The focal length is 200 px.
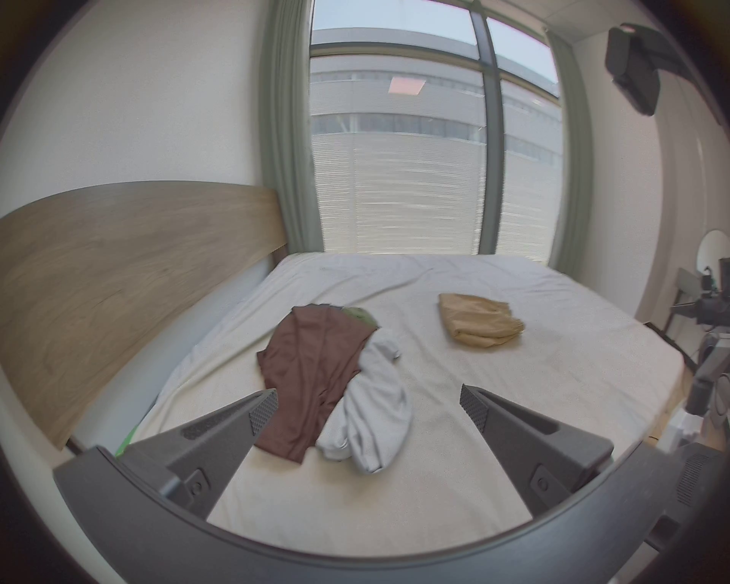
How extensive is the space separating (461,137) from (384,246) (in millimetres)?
1098

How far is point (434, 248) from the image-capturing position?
4.992ft

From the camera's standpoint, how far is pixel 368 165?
127.6 cm

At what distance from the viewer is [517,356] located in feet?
1.422

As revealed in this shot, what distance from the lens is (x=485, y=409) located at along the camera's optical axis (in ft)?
0.212

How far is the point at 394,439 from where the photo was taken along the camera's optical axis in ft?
0.837

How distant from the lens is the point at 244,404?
72 mm

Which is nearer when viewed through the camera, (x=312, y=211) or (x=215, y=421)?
(x=215, y=421)

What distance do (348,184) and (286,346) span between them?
50.18 inches

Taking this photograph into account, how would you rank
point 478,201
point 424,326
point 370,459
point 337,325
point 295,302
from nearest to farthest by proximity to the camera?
point 370,459
point 337,325
point 424,326
point 295,302
point 478,201

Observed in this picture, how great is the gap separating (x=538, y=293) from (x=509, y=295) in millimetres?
194

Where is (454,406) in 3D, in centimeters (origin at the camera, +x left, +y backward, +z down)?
(-17.4, -33.3, 22.3)

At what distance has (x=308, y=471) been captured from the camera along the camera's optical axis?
230mm

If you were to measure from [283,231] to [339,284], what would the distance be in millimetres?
719

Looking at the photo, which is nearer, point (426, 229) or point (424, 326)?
point (424, 326)

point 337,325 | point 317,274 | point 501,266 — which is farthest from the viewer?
point 501,266

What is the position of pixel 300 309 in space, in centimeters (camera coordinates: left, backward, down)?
(17.4, -51.7, 4.5)

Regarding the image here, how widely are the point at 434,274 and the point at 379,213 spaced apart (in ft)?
2.314

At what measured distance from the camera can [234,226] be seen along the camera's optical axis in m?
0.732

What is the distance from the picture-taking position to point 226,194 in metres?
0.673

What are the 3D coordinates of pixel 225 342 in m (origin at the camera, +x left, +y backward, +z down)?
(0.394, -0.476, 0.141)

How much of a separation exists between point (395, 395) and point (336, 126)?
5.339ft

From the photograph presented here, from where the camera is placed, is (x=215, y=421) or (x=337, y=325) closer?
(x=215, y=421)
